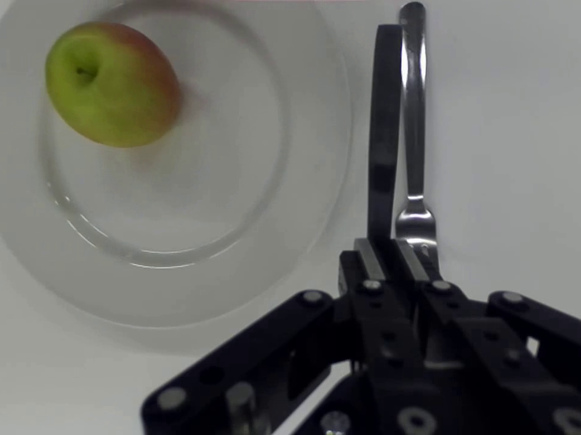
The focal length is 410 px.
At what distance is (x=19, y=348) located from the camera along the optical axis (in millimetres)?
312

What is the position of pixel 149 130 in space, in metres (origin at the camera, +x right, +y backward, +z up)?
(-0.080, -0.240, 0.050)

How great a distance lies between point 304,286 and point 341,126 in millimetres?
107

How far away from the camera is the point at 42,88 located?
287 millimetres

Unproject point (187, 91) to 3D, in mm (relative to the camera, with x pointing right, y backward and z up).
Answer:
(-68, -279, 84)

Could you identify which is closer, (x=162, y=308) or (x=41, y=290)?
(x=162, y=308)

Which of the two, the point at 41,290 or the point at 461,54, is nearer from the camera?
the point at 461,54

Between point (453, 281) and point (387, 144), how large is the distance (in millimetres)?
136

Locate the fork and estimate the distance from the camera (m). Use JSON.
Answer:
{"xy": [416, 139], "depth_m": 0.257}

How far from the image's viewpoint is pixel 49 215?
28.6 centimetres

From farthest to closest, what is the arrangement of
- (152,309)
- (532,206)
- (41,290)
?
(41,290) > (152,309) > (532,206)

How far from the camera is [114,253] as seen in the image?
0.931 ft

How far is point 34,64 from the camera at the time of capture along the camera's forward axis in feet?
0.932

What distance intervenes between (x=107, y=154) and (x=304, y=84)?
0.143 m

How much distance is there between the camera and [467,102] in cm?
25.6

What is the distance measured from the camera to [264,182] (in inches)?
10.62

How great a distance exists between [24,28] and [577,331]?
344 mm

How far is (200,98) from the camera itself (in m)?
0.277
